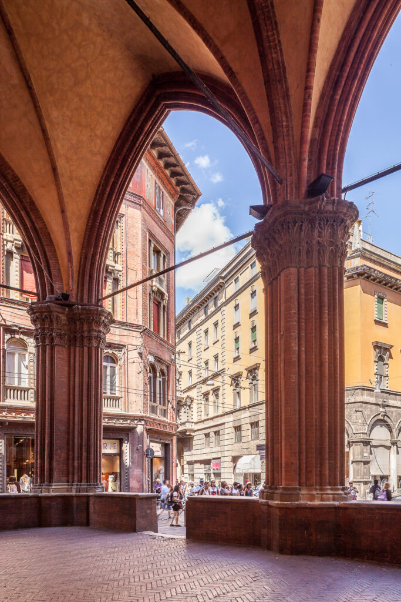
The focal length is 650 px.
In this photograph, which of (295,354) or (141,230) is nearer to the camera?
(295,354)

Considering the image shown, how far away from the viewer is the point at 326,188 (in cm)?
905

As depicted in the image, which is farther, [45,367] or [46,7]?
[45,367]

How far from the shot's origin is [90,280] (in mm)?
14953

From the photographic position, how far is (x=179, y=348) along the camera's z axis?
54.0 metres

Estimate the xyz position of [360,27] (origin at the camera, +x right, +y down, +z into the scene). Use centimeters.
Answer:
(238, -406, 963)

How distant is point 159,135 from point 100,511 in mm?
15627

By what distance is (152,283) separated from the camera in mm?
26188

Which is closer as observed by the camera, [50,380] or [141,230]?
[50,380]

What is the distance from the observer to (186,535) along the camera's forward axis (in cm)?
1058

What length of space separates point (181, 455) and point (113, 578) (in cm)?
4338

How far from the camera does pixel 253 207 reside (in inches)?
393

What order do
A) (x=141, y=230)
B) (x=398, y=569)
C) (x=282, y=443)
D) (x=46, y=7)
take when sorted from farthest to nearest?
1. (x=141, y=230)
2. (x=46, y=7)
3. (x=282, y=443)
4. (x=398, y=569)

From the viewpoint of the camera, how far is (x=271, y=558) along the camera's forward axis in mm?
8344

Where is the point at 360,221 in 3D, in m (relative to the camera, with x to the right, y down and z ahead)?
(7.79, -3.87, 31.55)

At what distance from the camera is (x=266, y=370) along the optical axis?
1006 centimetres

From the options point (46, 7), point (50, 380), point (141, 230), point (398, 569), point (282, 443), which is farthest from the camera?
point (141, 230)

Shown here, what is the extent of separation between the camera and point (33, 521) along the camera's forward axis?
13.4m

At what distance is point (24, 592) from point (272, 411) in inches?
169

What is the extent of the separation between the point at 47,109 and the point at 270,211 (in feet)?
20.5

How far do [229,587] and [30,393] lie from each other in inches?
603

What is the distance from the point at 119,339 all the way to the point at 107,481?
5.09 metres

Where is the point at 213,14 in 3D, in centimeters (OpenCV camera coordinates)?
(20, -436, 991)
